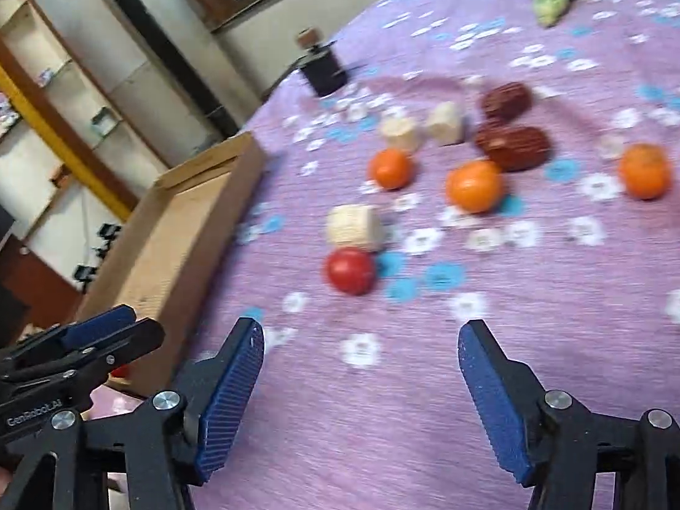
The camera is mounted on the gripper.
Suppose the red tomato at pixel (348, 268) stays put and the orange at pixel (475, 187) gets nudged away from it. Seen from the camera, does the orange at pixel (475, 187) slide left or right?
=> right
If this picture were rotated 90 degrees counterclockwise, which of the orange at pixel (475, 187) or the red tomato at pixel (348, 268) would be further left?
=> the orange
